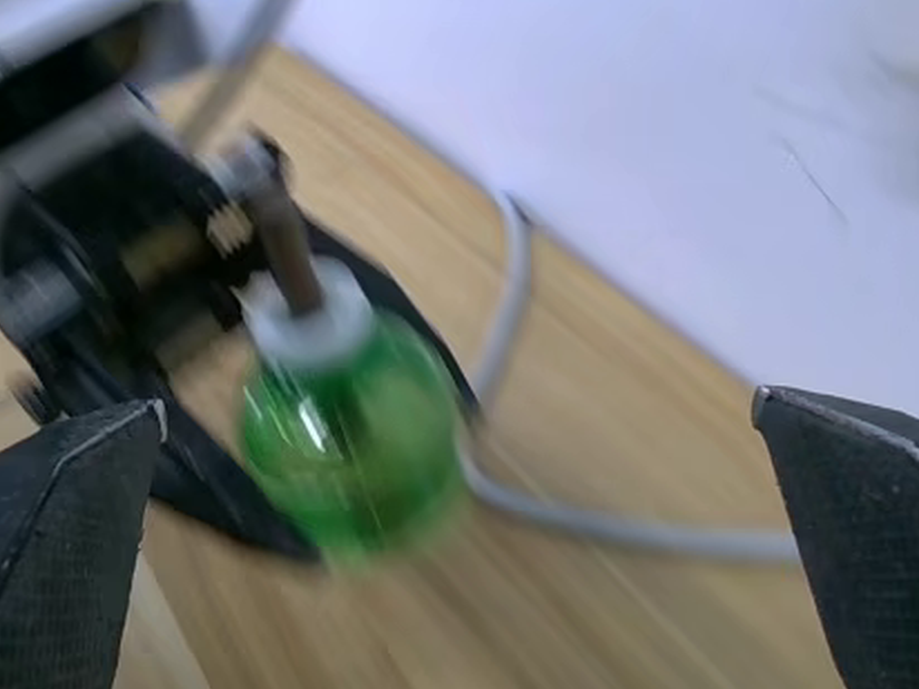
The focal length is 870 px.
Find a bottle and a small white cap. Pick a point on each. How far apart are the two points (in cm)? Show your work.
Bottle: at (351, 400), depth ≈ 16.4 cm
Small white cap: at (326, 337), depth ≈ 16.4 cm
Difference in the image plane ≈ 1.3 cm
Depth difference = 16.4 - 16.4 = 0.0 cm
Straight-line distance = sqrt(difference in the image plane^2 + depth difference^2) = sqrt(1.3^2 + 0.0^2) = 1.3 cm
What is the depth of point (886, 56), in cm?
19.9
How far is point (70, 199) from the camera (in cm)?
18.7
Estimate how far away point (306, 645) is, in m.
0.31
